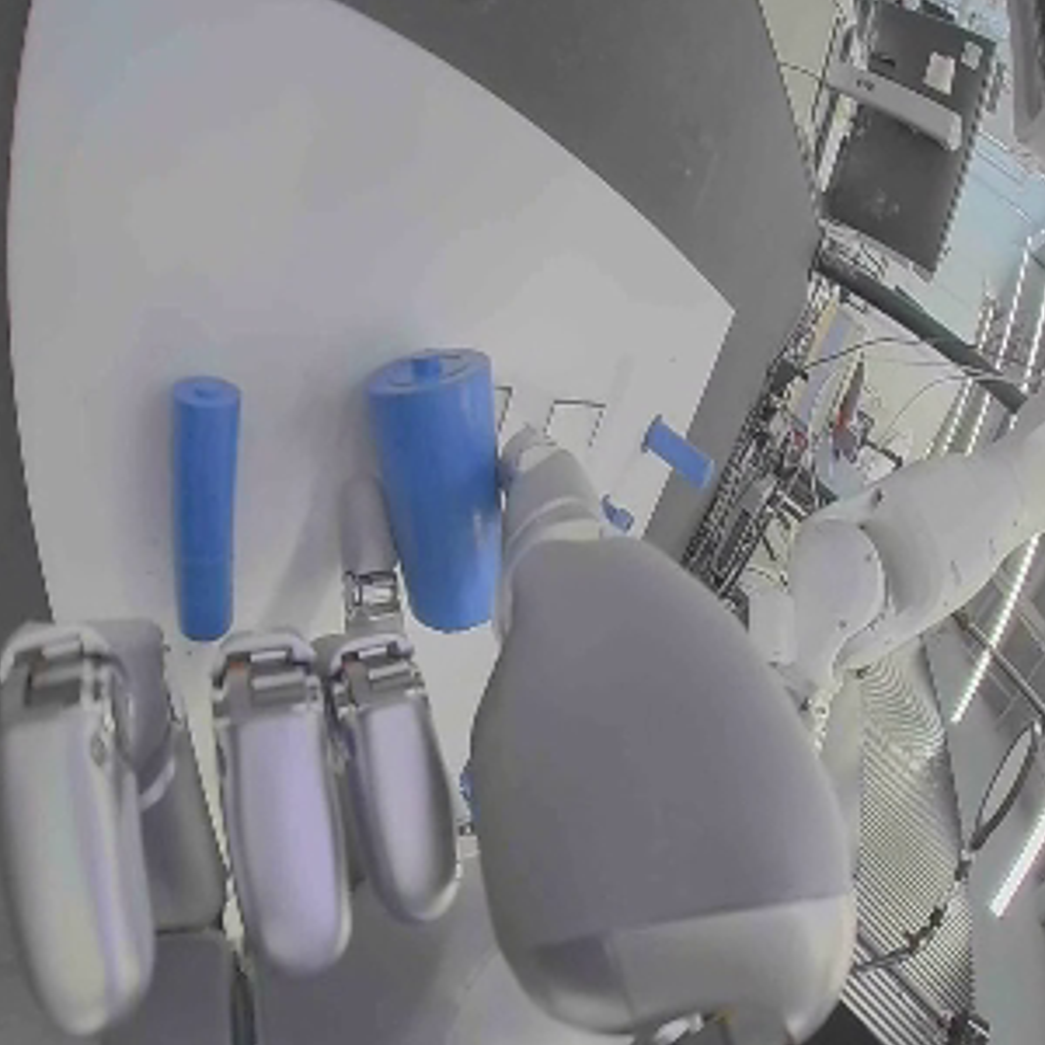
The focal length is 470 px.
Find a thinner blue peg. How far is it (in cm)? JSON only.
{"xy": [203, 506], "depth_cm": 8.7}
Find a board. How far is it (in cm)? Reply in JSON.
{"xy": [269, 161], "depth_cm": 7.6}
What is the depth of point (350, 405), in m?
0.12
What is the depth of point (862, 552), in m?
0.28
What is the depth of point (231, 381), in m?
0.09
